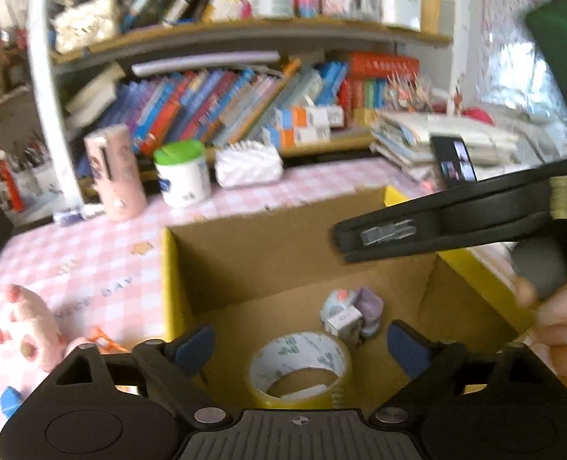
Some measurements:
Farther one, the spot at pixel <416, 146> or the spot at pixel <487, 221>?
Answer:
Comparing the spot at pixel <416, 146> with the spot at pixel <487, 221>, the object at greater depth is the spot at pixel <416, 146>.
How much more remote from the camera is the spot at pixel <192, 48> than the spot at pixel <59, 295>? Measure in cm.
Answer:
Measured from the camera, the spot at pixel <192, 48> sits behind the spot at pixel <59, 295> by 21.6 centimetres.
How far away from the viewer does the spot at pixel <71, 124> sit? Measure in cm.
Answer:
Relative to the camera, the spot at pixel <71, 124> sits at a depth of 50.4 centimetres.
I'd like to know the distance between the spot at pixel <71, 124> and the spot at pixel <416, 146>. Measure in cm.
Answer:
The distance from the spot at pixel <71, 124> to the spot at pixel <416, 146> is 69.3 centimetres.
